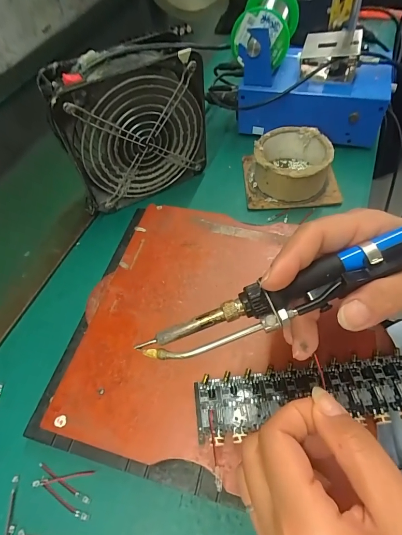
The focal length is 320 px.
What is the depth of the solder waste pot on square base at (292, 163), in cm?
38.3
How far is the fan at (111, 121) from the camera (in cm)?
35.0
